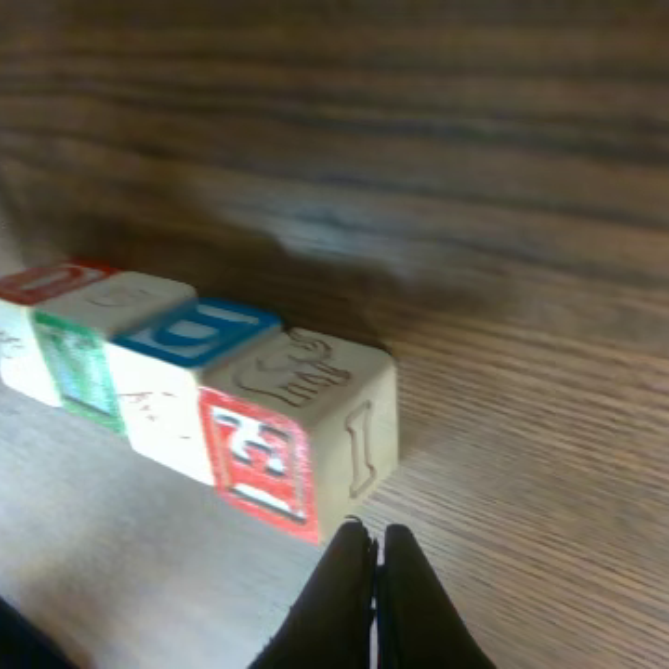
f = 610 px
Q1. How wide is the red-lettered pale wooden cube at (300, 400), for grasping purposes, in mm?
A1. 40

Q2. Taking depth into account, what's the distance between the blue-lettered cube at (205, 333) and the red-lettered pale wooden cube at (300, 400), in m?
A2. 0.034

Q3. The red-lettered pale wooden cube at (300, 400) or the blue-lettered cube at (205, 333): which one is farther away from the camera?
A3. blue-lettered cube

